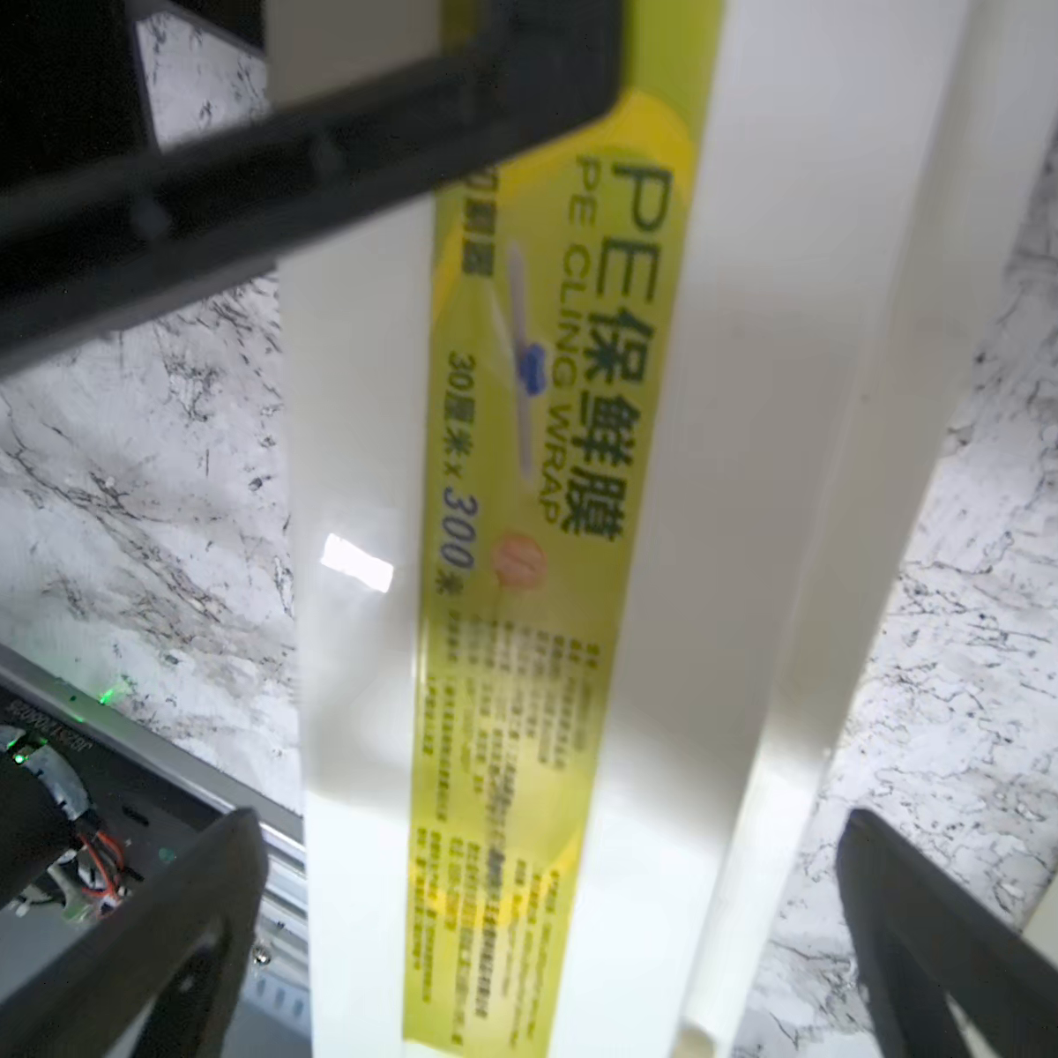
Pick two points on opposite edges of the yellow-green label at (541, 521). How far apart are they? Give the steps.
Real span ≈ 2.8 cm
Edges: (426, 504), (635, 536)
Span in the image = sqrt((635 - 426)^2 + (536 - 504)^2) = 211 px
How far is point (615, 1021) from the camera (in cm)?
10.4
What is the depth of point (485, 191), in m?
0.066
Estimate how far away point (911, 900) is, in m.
0.080
